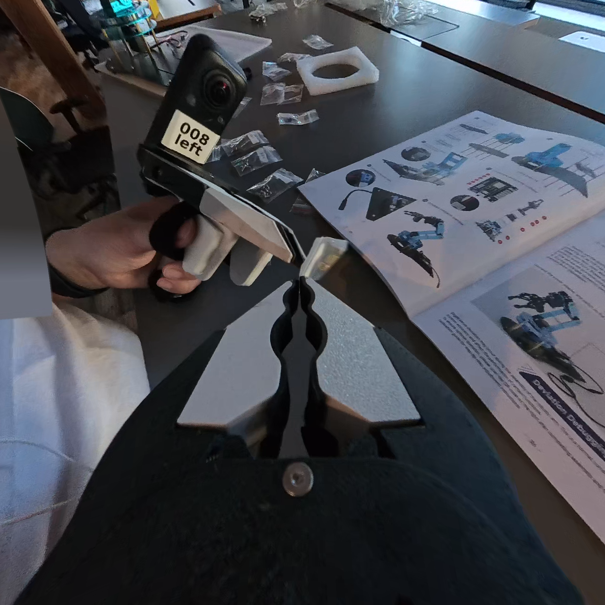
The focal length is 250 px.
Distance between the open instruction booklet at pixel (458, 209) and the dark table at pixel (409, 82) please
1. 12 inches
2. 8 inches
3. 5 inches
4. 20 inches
1.
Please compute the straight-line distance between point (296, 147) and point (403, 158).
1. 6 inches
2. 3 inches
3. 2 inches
1.
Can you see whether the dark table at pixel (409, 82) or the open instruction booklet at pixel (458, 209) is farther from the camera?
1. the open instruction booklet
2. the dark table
2.
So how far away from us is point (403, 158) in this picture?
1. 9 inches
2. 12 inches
2.
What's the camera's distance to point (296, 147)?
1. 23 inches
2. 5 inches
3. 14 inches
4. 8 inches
3.
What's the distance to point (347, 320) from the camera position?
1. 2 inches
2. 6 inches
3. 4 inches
3.
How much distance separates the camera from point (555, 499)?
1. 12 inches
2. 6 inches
2.
